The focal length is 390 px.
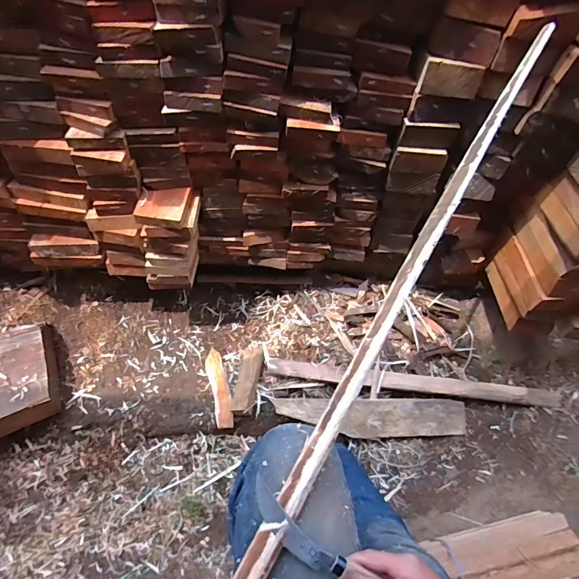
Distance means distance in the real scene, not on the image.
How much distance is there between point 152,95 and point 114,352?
805mm

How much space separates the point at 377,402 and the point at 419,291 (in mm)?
442

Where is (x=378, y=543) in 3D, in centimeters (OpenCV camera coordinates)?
(15.9, 45.0, 68.4)

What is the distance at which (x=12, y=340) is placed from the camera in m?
1.148

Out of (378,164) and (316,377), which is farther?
(316,377)

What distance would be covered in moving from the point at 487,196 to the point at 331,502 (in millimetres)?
895

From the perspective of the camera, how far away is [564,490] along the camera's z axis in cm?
106.7

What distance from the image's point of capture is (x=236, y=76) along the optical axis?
794mm

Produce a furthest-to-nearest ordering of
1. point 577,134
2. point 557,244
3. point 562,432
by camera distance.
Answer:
1. point 562,432
2. point 557,244
3. point 577,134

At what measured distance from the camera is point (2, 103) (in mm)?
862

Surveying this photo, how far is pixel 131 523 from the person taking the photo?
104.4cm

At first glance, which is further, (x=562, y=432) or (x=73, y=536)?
(x=562, y=432)

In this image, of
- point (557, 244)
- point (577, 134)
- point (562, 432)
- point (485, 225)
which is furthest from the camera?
point (562, 432)

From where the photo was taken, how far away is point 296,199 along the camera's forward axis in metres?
1.039

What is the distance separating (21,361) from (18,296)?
31.6cm

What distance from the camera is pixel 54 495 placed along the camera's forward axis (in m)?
1.085

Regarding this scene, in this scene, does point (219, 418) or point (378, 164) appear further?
point (219, 418)

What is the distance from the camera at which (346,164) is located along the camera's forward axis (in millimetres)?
981

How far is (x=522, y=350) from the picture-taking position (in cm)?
130.5

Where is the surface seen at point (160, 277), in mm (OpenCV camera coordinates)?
(-370, -35, 1111)

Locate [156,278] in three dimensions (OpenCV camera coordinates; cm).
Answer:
(-38.4, -3.2, 111.3)

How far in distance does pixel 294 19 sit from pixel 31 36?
53.1 cm

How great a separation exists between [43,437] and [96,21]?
1.086m
